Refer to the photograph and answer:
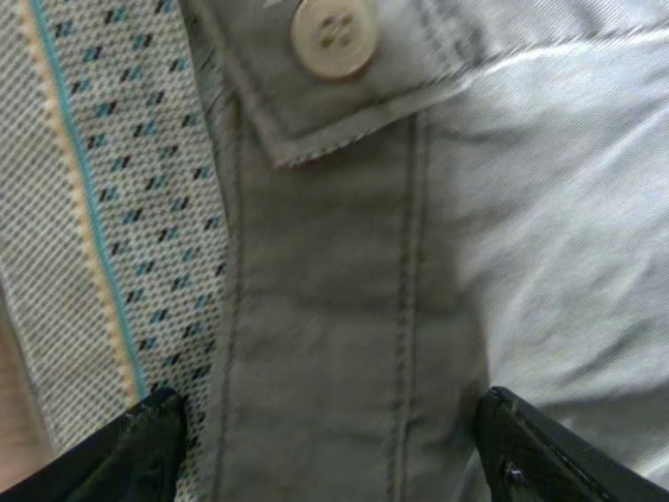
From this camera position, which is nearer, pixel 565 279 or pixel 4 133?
pixel 4 133

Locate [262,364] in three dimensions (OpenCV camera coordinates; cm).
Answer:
(-1.5, 2.4, 9.5)

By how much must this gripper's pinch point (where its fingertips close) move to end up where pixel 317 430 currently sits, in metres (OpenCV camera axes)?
(-0.002, 0.004, 0.002)

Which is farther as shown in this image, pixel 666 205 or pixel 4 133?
pixel 666 205

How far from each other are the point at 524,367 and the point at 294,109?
0.078 meters

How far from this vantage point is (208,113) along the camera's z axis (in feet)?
0.290

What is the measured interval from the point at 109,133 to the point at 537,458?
0.094 metres

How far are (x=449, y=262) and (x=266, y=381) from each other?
0.151ft

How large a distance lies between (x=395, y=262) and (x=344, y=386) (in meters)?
0.029

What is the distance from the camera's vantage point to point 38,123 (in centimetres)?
8.2

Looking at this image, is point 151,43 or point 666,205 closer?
point 151,43

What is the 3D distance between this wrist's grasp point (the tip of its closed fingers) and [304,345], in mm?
15

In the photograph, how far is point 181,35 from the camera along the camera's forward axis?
0.084 meters

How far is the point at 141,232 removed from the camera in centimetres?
8.8

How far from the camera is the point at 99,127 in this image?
0.275 ft

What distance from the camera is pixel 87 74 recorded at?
82mm

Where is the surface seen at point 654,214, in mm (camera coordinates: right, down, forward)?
(74, -8, 104)

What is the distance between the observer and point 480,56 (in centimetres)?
8.8

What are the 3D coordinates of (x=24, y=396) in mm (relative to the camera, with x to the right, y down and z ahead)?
(-66, 31, 94)

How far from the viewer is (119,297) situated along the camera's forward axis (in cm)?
8.9

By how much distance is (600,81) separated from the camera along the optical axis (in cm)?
9.5

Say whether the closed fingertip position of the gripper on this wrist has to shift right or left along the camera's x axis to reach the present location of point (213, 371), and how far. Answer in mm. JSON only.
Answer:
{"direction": "left", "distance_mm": 24}

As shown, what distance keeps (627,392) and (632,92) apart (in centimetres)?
7.2
